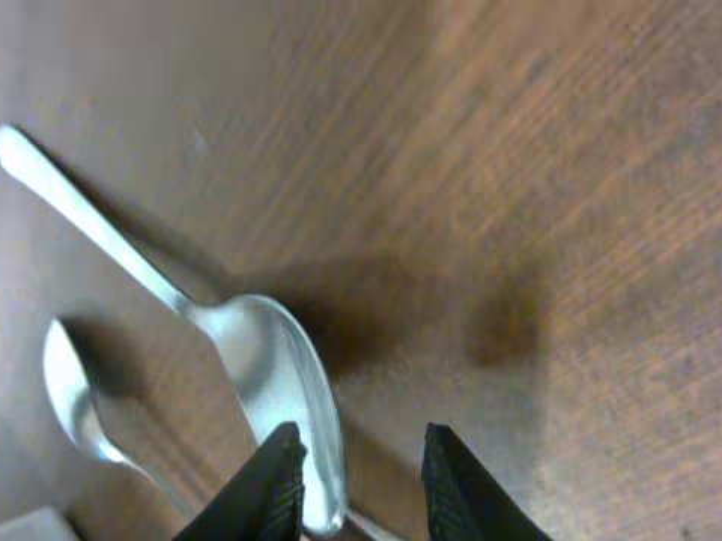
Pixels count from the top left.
(1) In image terms, is the spoon near <277, 374> left of the end effector?
Solution: yes
